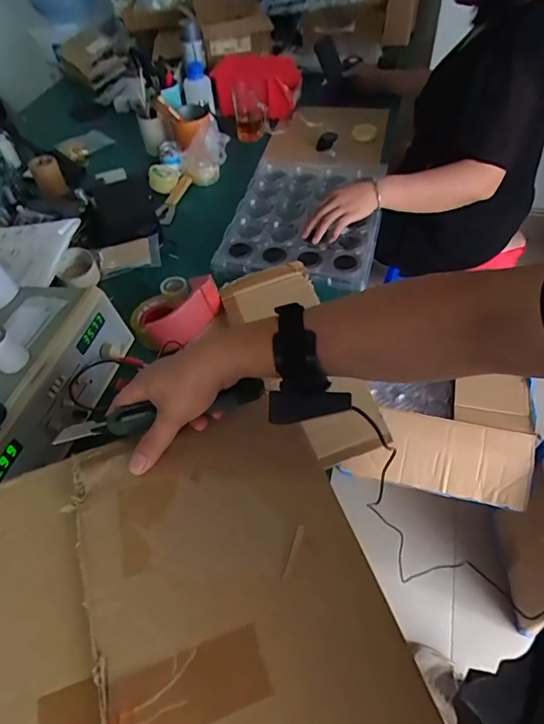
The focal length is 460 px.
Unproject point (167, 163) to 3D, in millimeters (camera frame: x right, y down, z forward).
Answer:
(-243, -463, 1079)

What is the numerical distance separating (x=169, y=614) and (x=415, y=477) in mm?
785

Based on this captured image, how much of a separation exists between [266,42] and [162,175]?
2.057ft

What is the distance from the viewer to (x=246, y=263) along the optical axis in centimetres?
89.3

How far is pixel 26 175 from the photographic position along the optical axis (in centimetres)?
112.1

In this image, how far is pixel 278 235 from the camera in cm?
93.9

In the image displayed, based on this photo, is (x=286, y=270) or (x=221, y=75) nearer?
(x=286, y=270)

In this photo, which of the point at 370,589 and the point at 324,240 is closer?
the point at 370,589

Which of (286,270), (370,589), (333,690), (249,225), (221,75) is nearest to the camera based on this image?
(333,690)

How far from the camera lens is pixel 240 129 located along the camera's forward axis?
121.5 centimetres

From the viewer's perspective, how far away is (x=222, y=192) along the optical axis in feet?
3.676

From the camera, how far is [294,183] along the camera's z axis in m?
1.036

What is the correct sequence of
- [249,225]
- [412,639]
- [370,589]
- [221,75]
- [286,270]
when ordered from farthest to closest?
1. [221,75]
2. [412,639]
3. [249,225]
4. [286,270]
5. [370,589]

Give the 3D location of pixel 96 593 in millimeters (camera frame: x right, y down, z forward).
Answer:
(-130, 173, 345)

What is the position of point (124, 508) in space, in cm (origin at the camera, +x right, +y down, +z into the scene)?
(-12.3, 12.2, 38.7)

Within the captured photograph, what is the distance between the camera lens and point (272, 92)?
1.206 m

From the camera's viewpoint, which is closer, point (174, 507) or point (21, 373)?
point (174, 507)

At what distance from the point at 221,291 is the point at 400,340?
0.544 metres

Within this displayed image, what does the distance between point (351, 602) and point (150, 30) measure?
1619 mm

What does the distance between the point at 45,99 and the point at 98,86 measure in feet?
0.554

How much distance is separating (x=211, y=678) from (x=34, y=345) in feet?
1.587

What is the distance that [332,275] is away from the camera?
0.868 m

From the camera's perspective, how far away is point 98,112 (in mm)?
1412
